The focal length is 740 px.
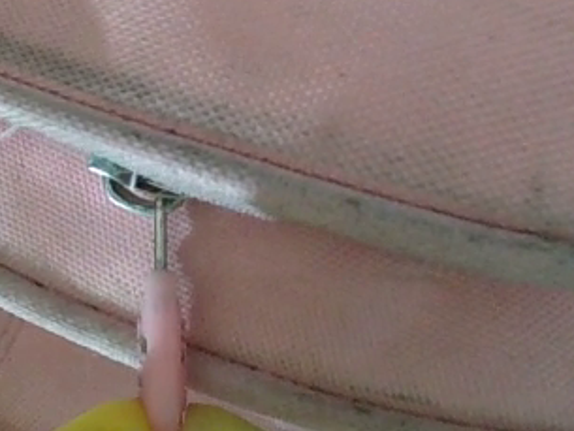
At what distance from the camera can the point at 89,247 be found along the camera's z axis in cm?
10.8

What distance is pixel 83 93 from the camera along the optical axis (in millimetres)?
91

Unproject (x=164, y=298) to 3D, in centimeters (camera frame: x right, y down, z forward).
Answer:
(-1.7, 1.1, 9.9)

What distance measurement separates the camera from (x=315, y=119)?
90mm

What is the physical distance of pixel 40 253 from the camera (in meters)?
0.109

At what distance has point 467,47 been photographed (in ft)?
0.298

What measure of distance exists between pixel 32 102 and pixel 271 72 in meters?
0.030

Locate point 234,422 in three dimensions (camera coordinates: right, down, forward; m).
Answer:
(-0.006, 0.024, 0.087)

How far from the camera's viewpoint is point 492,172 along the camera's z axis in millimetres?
90

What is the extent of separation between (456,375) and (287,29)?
5.3 centimetres

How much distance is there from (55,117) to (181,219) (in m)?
0.024

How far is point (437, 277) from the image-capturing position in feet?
0.348

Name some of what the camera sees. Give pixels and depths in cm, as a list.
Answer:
- small metal zipper slider (127, 185): 9.9 cm

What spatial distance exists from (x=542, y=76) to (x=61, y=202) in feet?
0.217

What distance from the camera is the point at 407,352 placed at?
0.352 feet
